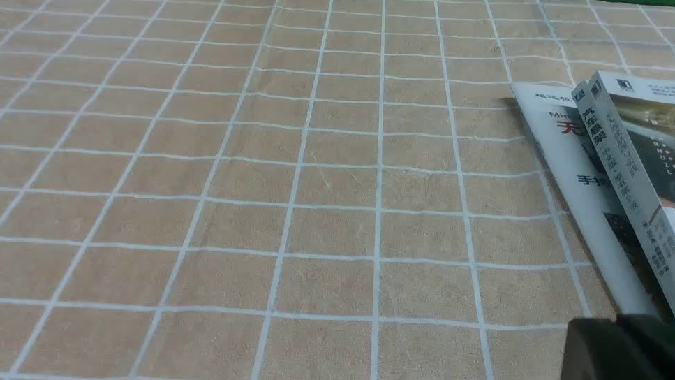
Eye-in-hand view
1. Which is nearer to the camera, would you say: the spot at <21, 121> or the spot at <478, 184>?
The spot at <478, 184> is the nearer one.
2. Which is the more distant of the spot at <102, 254> and the spot at <125, 357>?
The spot at <102, 254> is further away.
3. Which is the more distant of the spot at <140, 378> and the spot at <510, 276>?
The spot at <510, 276> sits farther back.
4. What depth does the camera see the spot at <535, 296> at? Use m.
Approximately 0.315 meters.
5. Find the real distance, not the image one, between the spot at <140, 378> and the spot at <102, 254>. Use m.
I'd say 0.089 meters.
